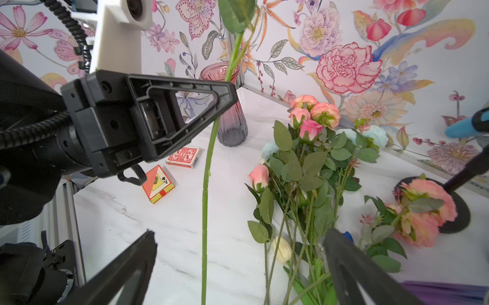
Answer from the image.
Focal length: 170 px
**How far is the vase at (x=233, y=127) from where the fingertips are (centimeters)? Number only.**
41.9

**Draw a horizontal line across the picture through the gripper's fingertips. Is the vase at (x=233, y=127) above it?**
yes

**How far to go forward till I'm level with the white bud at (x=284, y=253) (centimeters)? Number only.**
13.7

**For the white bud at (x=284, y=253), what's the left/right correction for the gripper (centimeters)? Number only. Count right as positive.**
+8.2

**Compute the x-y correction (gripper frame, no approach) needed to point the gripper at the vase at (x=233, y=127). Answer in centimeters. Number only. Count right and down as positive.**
-2.0, +9.0

